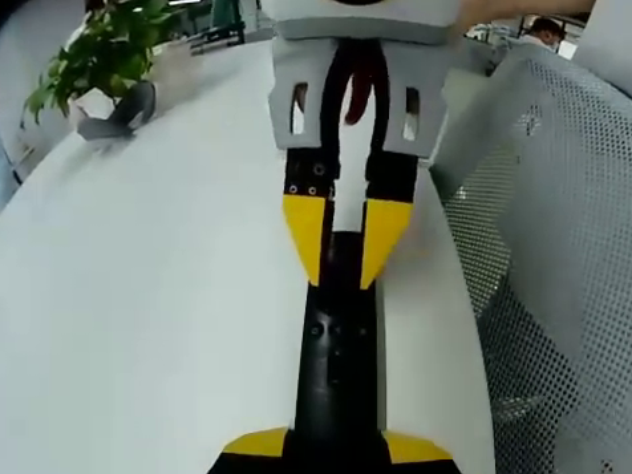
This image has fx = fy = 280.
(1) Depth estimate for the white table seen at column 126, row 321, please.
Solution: The distance from the camera to the white table seen at column 126, row 321 is 16.5cm.
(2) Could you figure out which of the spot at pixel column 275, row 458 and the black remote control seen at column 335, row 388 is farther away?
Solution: When the spot at pixel column 275, row 458 and the black remote control seen at column 335, row 388 are compared by camera distance, the farther is the black remote control seen at column 335, row 388.
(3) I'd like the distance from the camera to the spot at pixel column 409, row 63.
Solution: The spot at pixel column 409, row 63 appears at a camera distance of 11.4cm.
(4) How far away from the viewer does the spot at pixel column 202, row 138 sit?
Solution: Looking through the camera, the spot at pixel column 202, row 138 is about 33.6cm away.
